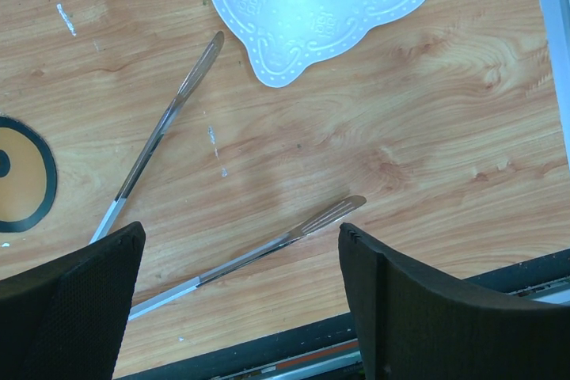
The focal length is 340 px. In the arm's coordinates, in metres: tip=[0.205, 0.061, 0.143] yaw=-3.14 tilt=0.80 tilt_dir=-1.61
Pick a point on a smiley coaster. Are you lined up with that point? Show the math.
Smiley coaster: at (1, 160)
Where the gripper would land, going straight down: (242, 201)
Error right in the picture ≈ -0.193 m
Error up in the picture ≈ 0.032 m
Picture right, in the arm's axes = (cos(yaw), sin(yaw)) = (cos(-3.14), sin(-3.14)) = (-1.000, -0.002)
Picture up, in the arm's axes = (-sin(yaw), cos(yaw)) = (0.002, -1.000)
Move = error right × picture right + error up × picture up = -0.193 × (-1.000, -0.002) + 0.032 × (0.002, -1.000) = (0.193, -0.032) m
New position = tip + move = (0.205, 0.061) + (0.193, -0.032) = (0.398, 0.029) m
Distance to move = √(0.193² + (-0.032)²) = 0.196 m
Lined up (within 0.02 m)? 0.196 ≥ 0.02, so no
